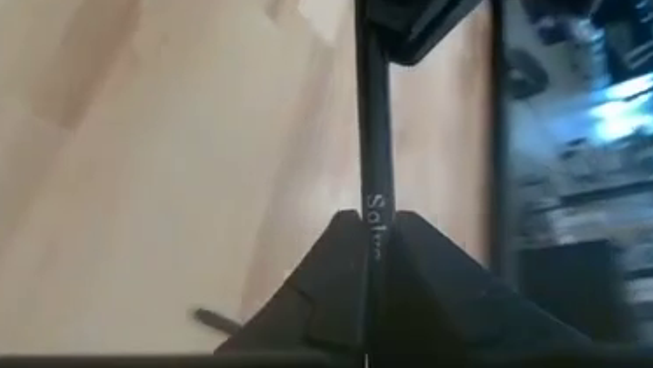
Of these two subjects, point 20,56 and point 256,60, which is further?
point 256,60

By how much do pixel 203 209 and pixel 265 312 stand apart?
0.684 feet

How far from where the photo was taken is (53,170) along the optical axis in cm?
21.4

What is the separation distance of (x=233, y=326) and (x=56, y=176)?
10.8 cm

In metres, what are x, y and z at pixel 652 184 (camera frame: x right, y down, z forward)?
(1.964, 0.002, 3.441)

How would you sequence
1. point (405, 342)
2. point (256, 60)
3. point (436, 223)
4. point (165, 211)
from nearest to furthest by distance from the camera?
point (405, 342)
point (165, 211)
point (256, 60)
point (436, 223)

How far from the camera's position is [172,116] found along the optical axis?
26.4 cm

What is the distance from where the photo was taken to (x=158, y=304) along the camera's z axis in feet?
0.793

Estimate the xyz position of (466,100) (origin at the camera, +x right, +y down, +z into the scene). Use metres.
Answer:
(0.140, -0.084, 0.566)

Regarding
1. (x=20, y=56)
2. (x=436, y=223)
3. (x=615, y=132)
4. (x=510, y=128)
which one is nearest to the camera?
(x=20, y=56)

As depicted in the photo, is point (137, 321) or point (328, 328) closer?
point (328, 328)

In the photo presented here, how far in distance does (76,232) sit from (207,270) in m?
0.067

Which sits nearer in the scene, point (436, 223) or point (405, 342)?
point (405, 342)

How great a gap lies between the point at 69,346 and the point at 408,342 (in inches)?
6.53

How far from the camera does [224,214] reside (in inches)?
11.04

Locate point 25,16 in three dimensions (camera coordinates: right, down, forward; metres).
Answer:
(-0.117, -0.065, 0.214)

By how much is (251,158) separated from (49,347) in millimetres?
135

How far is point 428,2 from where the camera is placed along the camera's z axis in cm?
11.1

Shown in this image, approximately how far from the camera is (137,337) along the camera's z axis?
0.760ft

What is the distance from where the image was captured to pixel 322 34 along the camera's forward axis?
0.382 meters

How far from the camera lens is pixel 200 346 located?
25.6cm

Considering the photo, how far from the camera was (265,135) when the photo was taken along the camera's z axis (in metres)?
0.315

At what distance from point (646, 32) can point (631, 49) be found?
0.153 m
